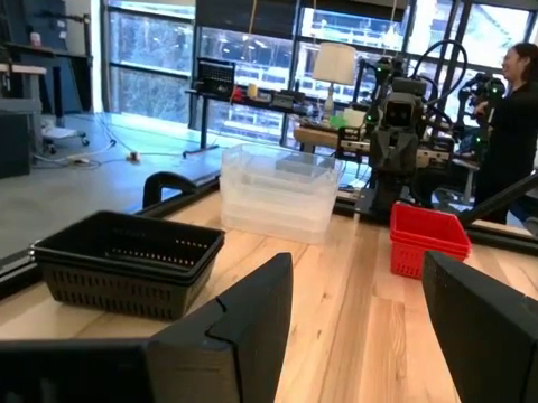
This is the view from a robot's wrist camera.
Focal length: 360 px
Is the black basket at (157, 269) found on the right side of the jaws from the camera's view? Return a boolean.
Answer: False
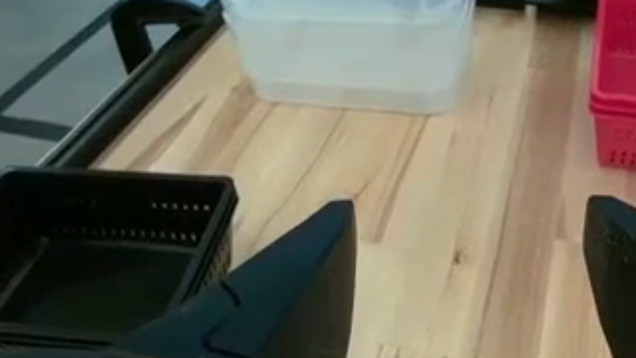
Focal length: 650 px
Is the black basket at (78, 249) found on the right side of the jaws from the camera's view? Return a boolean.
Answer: False
